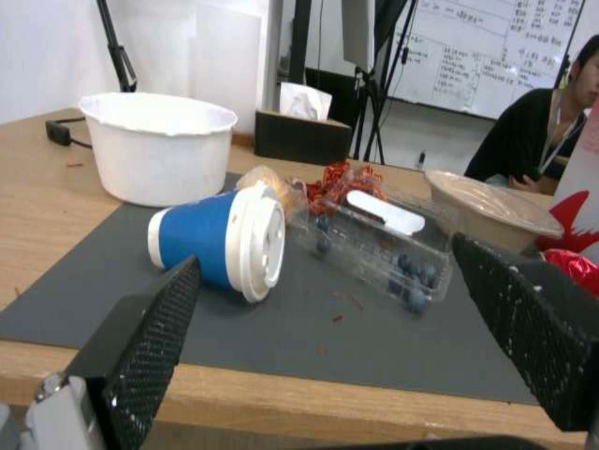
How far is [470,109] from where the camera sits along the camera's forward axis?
255.9cm

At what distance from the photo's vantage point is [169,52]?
74.3 cm

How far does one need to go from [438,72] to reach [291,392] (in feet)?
8.859

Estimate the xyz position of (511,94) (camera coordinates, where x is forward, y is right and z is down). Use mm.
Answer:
(2531, 1791, -839)

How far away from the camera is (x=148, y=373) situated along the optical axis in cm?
8.1

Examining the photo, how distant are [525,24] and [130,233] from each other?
10.002 ft

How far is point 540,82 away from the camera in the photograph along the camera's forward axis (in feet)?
8.213

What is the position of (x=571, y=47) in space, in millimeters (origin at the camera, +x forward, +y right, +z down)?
(2428, 2203, -1090)

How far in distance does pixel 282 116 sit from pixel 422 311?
1.538 feet

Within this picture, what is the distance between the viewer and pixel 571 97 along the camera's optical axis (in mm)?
1446

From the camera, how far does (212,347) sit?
0.831 ft

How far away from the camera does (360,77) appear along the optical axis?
7.422 ft

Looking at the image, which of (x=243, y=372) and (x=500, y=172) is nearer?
(x=243, y=372)

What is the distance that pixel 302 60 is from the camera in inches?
35.06

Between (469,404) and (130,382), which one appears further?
(469,404)

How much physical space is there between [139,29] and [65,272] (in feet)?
1.954
